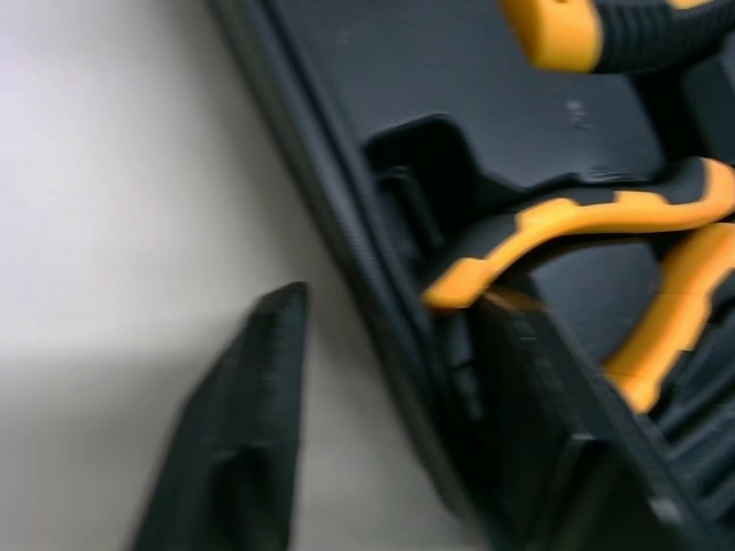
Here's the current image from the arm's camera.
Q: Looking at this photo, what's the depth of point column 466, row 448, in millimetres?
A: ~80 millimetres.
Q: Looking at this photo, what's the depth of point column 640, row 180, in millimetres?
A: ~117 millimetres.
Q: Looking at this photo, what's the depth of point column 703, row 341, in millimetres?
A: ~117 millimetres.
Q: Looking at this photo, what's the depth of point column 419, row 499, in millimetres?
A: ~100 millimetres.
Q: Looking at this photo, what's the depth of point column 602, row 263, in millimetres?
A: ~106 millimetres.
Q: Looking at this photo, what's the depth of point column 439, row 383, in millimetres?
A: ~81 millimetres.
